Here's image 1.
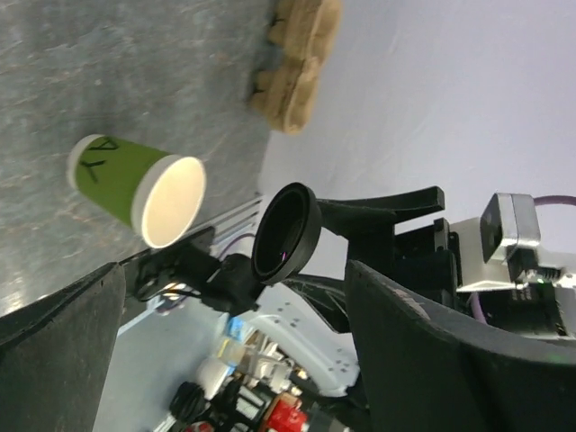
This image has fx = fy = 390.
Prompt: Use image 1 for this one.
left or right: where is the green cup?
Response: left

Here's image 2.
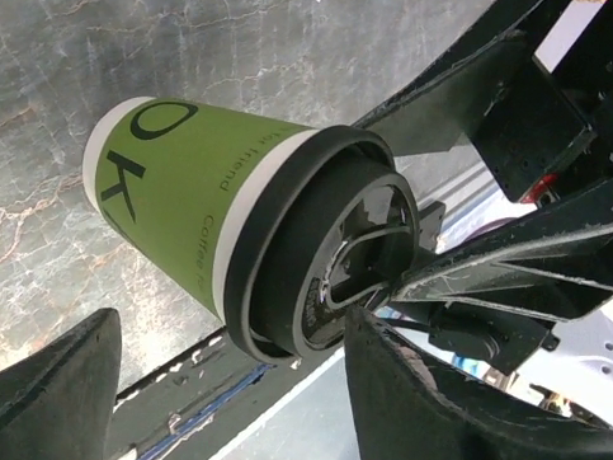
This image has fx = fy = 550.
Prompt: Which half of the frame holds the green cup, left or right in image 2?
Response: left

